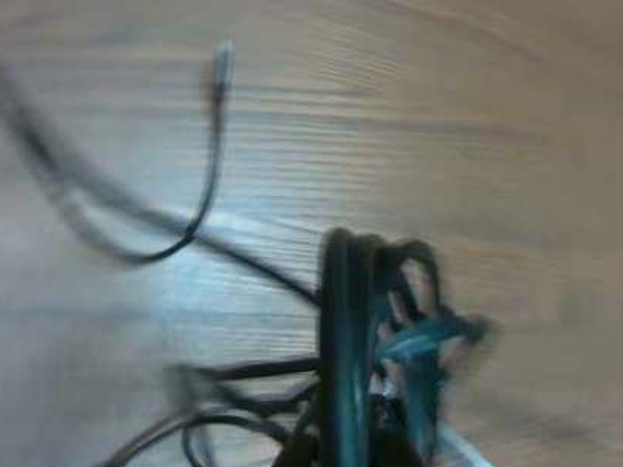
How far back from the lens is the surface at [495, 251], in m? 0.454 meters.
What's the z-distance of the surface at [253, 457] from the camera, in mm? 352 millimeters.
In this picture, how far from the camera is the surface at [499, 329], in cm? 44.2 centimeters.
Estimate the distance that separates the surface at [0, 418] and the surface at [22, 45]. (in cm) 23.4 centimeters.
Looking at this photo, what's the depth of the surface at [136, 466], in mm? 327 millimeters.
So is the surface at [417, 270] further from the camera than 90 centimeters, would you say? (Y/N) N.
